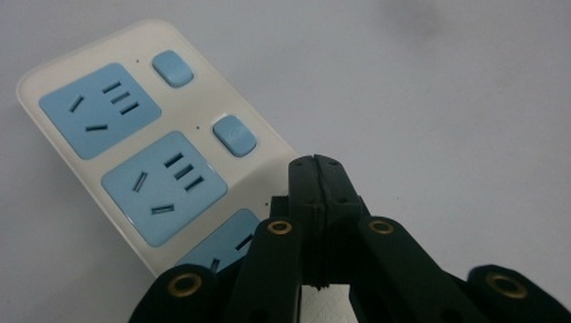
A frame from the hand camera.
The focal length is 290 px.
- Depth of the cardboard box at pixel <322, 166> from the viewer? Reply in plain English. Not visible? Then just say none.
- none
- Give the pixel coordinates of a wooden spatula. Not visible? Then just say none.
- none
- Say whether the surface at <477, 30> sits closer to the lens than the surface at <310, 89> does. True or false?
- false
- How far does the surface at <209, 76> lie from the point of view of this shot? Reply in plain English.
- The distance between the lens and the surface at <209, 76> is 5.1 in.
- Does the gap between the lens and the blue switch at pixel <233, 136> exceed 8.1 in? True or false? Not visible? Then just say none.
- false
